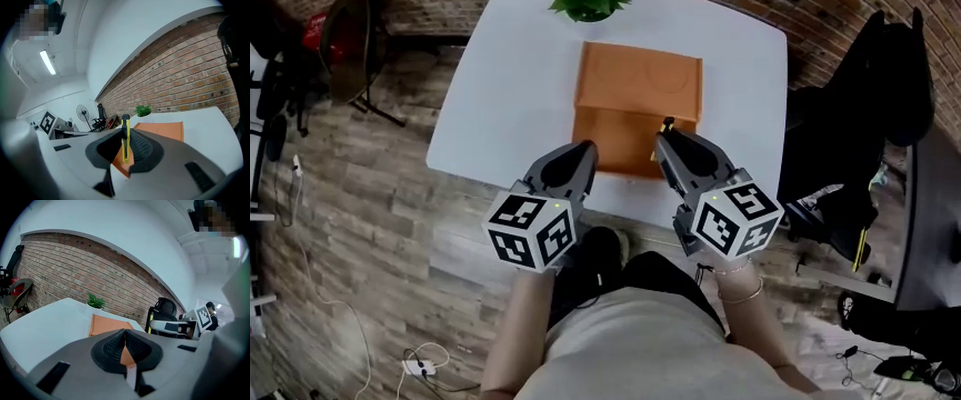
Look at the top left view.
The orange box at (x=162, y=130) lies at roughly 21.5 cm from the camera.
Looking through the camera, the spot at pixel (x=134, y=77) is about 78.2 cm away.
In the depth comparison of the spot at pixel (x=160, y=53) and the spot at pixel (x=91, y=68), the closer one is the spot at pixel (x=160, y=53).
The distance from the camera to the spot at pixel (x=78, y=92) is 251.9 cm.
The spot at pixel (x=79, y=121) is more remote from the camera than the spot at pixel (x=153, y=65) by 178.1 cm.
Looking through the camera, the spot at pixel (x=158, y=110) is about 66.5 cm away.
